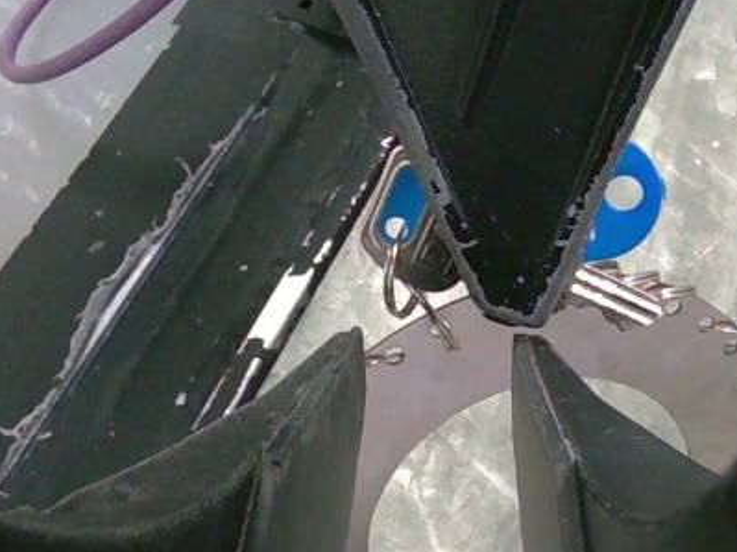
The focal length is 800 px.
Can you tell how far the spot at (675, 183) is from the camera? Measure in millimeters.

roughly 296 mm

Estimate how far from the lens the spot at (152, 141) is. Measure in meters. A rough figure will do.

roughly 0.35 m

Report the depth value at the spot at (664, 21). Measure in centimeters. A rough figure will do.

roughly 10 cm

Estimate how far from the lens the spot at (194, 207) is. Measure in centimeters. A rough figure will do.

roughly 33 cm

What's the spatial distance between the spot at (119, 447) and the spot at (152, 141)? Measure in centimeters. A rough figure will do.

roughly 13 cm

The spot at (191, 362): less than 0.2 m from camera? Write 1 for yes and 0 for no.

0

